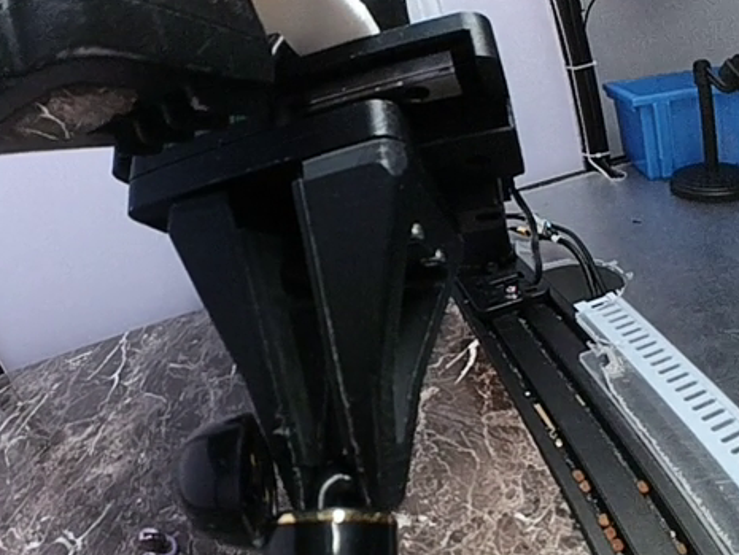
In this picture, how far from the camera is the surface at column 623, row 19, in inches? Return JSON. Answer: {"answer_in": 32.4}
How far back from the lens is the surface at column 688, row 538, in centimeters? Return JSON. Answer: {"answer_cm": 21.9}
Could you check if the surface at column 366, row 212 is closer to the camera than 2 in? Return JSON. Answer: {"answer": false}
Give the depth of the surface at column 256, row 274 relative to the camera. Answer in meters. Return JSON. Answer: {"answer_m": 0.114}
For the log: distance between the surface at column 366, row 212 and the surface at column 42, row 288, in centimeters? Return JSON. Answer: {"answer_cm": 80.4}
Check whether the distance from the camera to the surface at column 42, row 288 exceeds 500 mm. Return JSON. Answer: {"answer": true}
